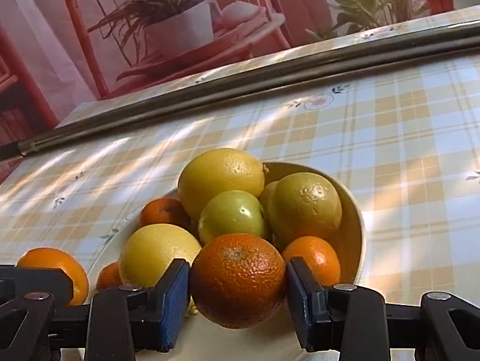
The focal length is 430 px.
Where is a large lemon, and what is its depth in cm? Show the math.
Location: (224, 168)
Opposite edges: (178, 194), (261, 162)
Size in the image = sqrt((261 - 178)^2 + (194 - 162)^2) = 89 px
Physical size ≈ 6.3 cm
Depth = focal length * physical size / size in the image = 430 * 6.3 / 89 = 30.4 cm
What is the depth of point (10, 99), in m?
0.781
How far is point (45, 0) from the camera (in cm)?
73.0
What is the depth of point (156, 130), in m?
0.534
